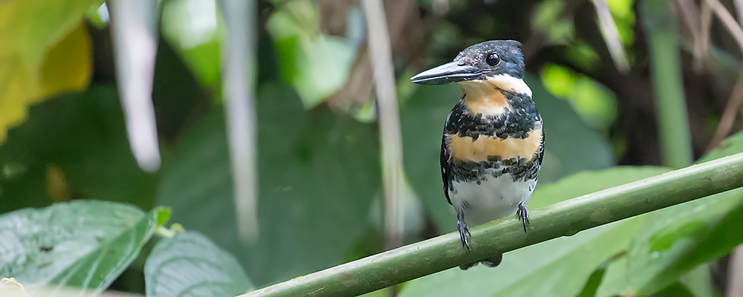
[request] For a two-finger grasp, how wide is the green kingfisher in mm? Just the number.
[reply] 68
